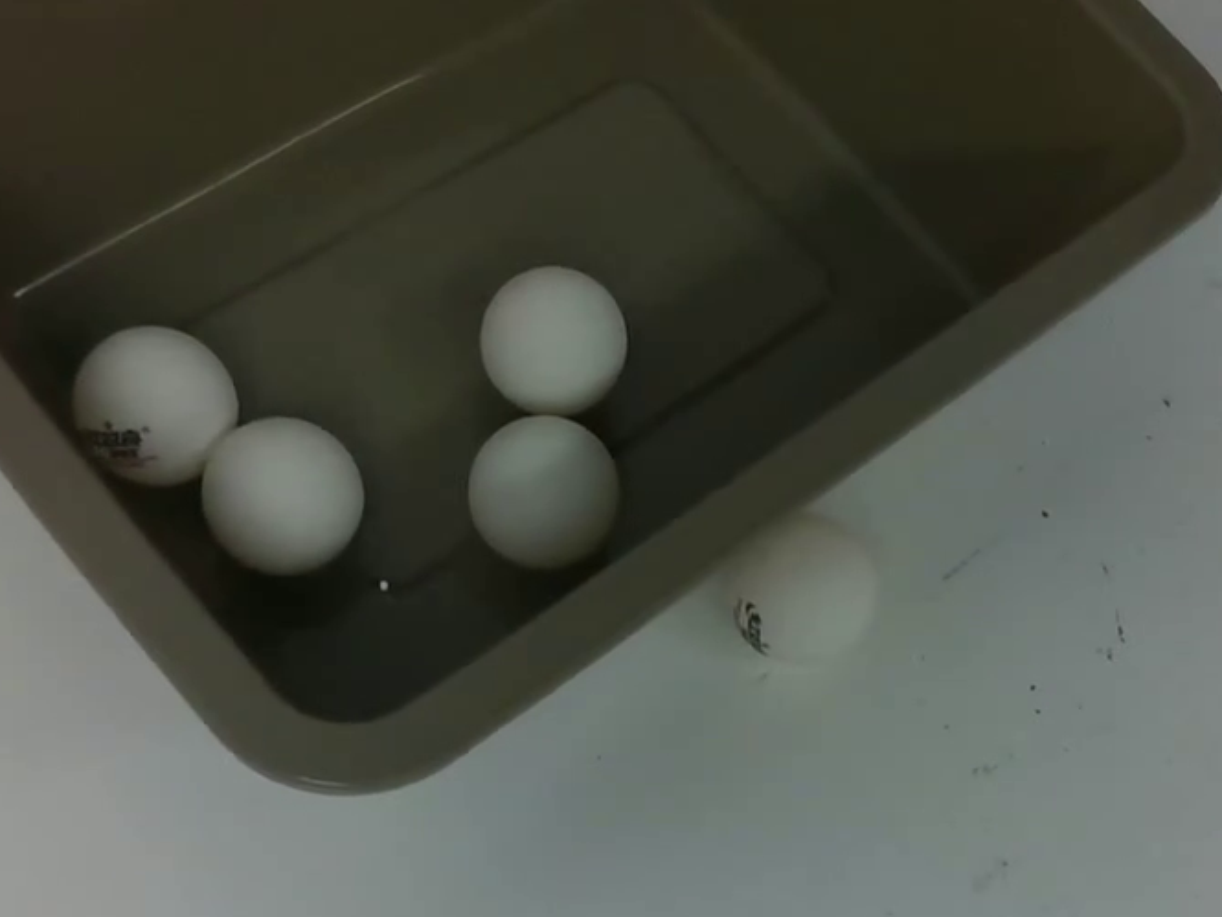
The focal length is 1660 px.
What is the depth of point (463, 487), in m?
0.459
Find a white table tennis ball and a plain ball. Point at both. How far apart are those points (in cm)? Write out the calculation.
White table tennis ball: at (151, 381), depth ≈ 40.8 cm
Plain ball: at (282, 473), depth ≈ 41.2 cm
Difference in the image plane ≈ 3.8 cm
Depth difference = 41.2 − 40.8 = 0.4 cm
Distance = √(difference in the image plane² + depth difference²) = √(3.8² + 0.4²) = 3.8 cm
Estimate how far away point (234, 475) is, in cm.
41.4
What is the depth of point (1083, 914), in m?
0.445
